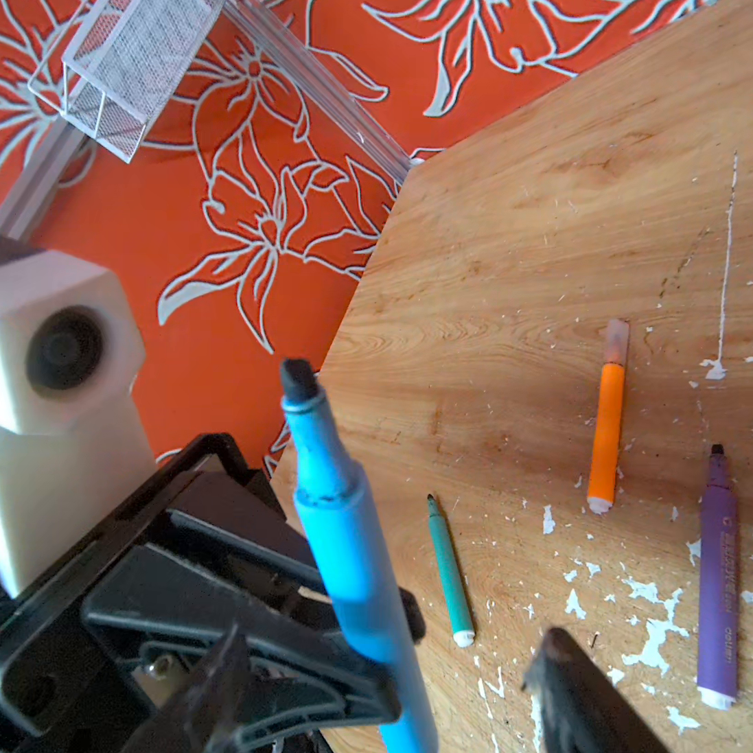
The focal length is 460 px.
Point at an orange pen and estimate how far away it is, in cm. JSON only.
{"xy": [605, 433], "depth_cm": 31.1}
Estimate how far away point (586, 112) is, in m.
0.506
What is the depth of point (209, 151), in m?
0.683
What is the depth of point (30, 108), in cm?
56.4
